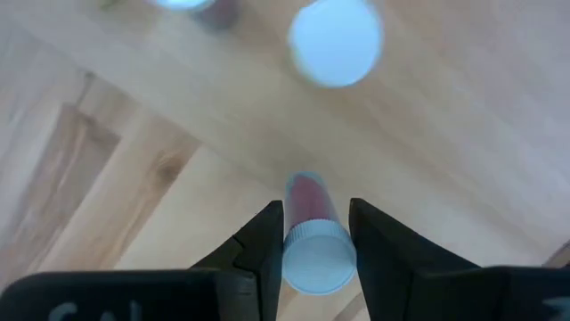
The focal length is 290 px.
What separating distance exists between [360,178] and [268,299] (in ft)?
0.358

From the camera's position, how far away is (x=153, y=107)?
143mm

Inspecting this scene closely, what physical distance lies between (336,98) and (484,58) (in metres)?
0.082

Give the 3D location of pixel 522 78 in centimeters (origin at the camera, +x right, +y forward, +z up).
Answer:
(12.9, 15.7, 4.7)

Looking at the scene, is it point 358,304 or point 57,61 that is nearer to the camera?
point 57,61

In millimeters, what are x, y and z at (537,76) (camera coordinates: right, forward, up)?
(138, 157, 48)

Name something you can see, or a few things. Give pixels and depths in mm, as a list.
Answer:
- pink medicine bottle [310, 204]: 112 mm

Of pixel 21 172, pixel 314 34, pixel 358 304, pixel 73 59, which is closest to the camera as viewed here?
pixel 314 34

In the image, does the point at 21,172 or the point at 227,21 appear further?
the point at 21,172

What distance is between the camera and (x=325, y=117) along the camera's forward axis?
152 mm

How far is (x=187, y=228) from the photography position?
0.697 feet

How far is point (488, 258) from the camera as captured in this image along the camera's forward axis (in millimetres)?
191

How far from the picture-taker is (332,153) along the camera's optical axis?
6.22 inches

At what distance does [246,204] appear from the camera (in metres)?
0.211

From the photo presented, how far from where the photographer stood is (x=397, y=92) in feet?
0.498

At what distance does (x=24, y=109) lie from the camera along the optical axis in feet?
0.588

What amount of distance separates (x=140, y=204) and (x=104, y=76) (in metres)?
0.099

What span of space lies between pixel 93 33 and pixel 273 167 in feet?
0.348
